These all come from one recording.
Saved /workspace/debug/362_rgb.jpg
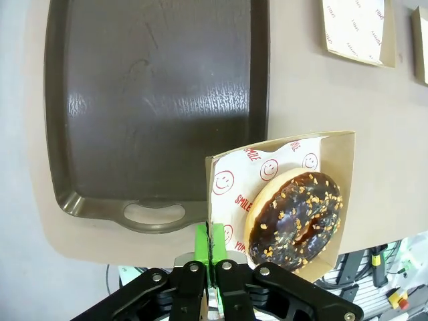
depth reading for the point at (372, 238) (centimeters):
38
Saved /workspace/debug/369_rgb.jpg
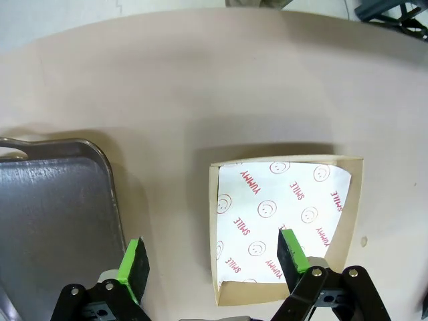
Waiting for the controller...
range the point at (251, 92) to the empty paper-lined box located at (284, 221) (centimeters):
12
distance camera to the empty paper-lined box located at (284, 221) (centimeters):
22
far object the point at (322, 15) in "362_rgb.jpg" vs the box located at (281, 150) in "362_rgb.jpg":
point at (322, 15) in "362_rgb.jpg"
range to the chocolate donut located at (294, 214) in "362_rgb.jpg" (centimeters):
15
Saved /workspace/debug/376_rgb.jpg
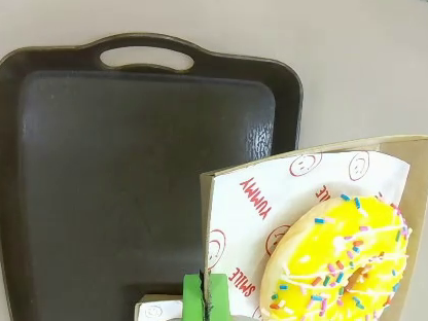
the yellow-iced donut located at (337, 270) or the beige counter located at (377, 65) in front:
yellow-iced donut
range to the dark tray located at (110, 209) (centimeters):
35
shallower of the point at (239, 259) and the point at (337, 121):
point at (239, 259)
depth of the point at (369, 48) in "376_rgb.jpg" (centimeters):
36
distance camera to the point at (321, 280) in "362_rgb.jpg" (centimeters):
58
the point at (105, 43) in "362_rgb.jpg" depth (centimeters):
26
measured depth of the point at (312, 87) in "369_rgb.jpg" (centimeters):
19
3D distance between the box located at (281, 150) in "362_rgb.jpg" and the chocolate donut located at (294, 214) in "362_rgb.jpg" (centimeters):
4
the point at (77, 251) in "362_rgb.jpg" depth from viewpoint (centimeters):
34
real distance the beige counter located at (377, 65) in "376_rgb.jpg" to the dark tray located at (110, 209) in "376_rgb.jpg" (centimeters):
31
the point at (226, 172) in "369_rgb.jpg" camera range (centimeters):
20
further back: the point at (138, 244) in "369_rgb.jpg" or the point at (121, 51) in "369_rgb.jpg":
point at (121, 51) in "369_rgb.jpg"
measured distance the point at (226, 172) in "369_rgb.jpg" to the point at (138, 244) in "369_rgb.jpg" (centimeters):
10
